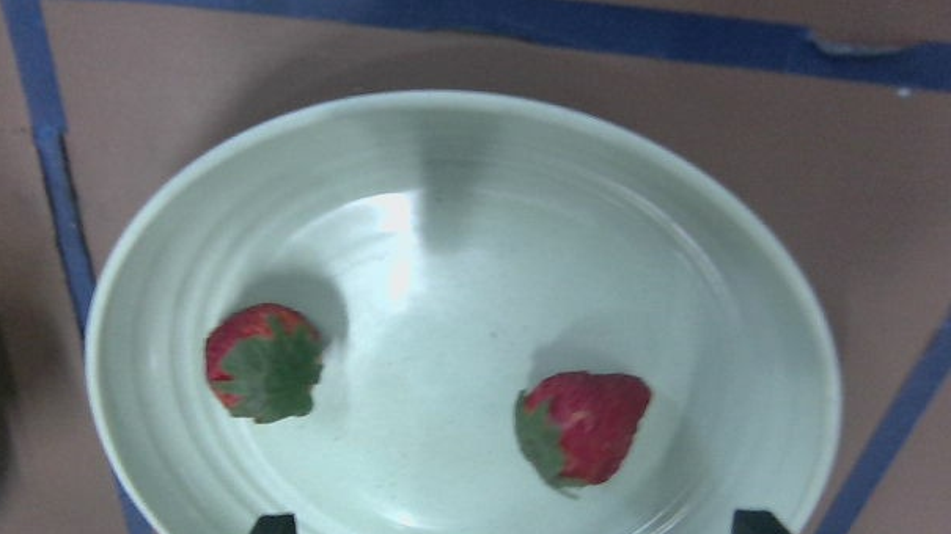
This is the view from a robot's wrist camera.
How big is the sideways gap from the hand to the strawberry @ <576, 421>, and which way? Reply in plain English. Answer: Estimate: 18 millimeters to the right.
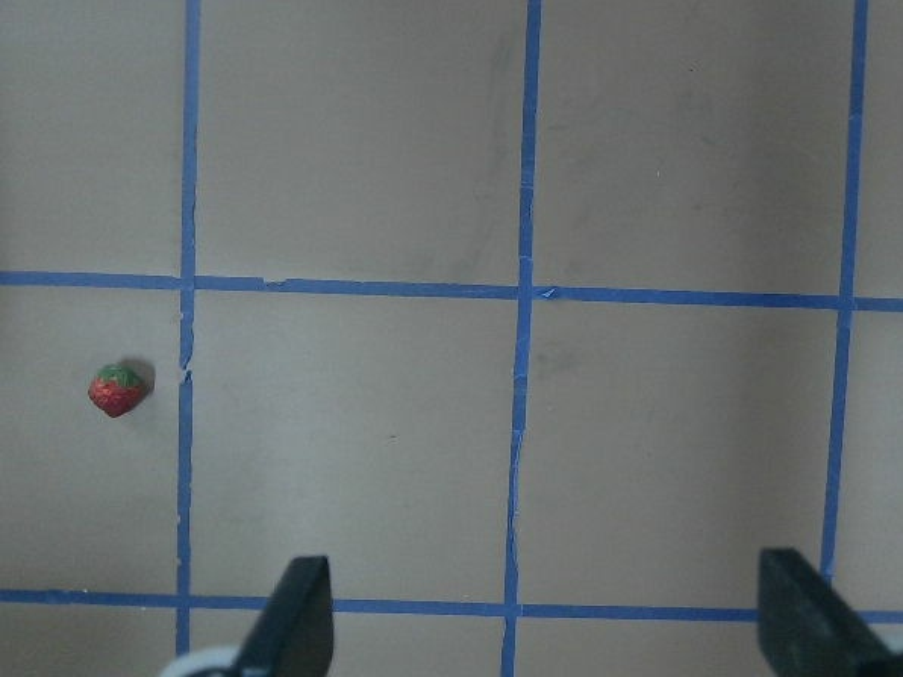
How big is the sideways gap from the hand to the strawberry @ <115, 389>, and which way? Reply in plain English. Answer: Estimate: 269 millimeters to the left.
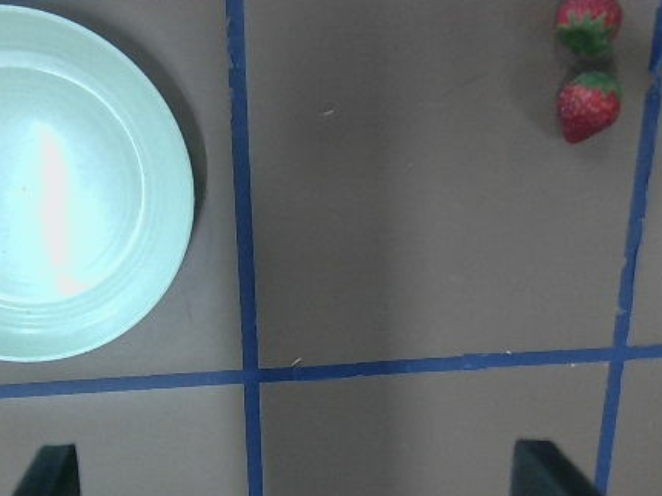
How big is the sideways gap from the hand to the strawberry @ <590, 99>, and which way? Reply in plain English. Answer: Estimate: 170 millimeters to the right.
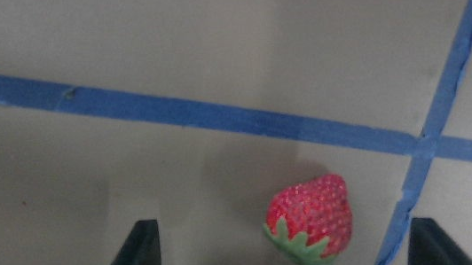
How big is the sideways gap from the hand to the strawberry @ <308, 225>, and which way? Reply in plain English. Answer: Estimate: 8 millimeters to the right.
